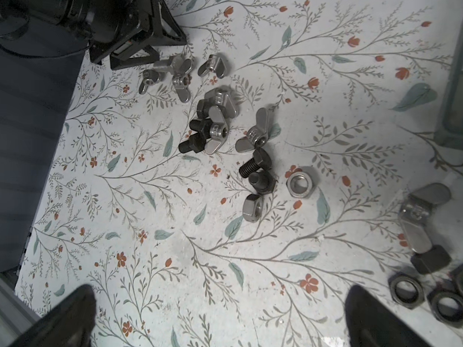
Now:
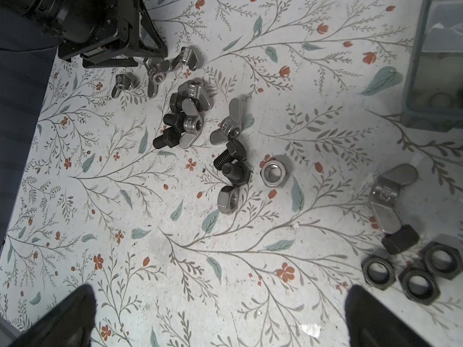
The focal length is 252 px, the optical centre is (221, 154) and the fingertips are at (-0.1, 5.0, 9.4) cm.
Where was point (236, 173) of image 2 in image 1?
[263, 182]
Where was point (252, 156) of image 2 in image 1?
[278, 166]
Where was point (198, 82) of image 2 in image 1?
[225, 89]
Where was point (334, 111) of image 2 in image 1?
[364, 125]
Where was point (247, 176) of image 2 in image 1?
[272, 185]
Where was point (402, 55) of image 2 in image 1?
[437, 72]
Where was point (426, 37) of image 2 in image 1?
out of view
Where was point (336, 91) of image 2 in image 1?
[366, 106]
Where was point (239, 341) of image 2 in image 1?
out of view
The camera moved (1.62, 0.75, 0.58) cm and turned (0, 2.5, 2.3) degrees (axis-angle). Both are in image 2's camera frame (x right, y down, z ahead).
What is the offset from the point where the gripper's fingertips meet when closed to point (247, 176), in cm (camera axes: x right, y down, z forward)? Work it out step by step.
In image 1: (272, 185)
Lens distortion: small
Corrected for the turn = (272, 185) rotated by (0, -2.5, -2.3) degrees = (262, 183)
Shift in x = 262 - 247 = 15 px
Pixels from centre = 262 - 221 = 41 px
Depth = (focal length * move right - pixels from centre * move ahead) / shift = (252 * 1.62 - 41 * 0.58) / 15 = (408.24 - 23.78) / 15 = 384.46 / 15 = 25.6 cm
Right of the camera = (x - centre x) * depth / focal length = (247 - 221) * 25.6 / 252 = 2.6 cm
Down from the camera = (y - centre y) * depth / focal length = (176 - 154) * 25.6 / 252 = 2.2 cm
Offset = (right, down, depth) - fingertips = (2.6, 2.2, 25.6) - (-0.1, 5.0, 9.4) = (2.7, -2.8, 16.2) cm
Between the fingers? no
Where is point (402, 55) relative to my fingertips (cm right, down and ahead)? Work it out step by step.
In image 1: (437, 72)
Lens distortion: small
Corrected for the turn = (437, 72) rotated by (0, -2.5, -2.3) degrees = (415, 67)
Shift in x = 415 - 402 = 13 px
Pixels from centre = 415 - 221 = 194 px
Depth = (focal length * move right - pixels from centre * move ahead) / shift = (252 * 1.62 - 194 * 0.58) / 13 = (408.24 - 112.52) / 13 = 295.72 / 13 = 22.7 cm
Right of the camera ~ 16.4 cm
Down from the camera ~ -8.4 cm
Offset = (right, down, depth) - fingertips = (16.4, -8.4, 22.7) - (-0.1, 5.0, 9.4) = (16.5, -13.4, 13.3) cm
Between the fingers? no
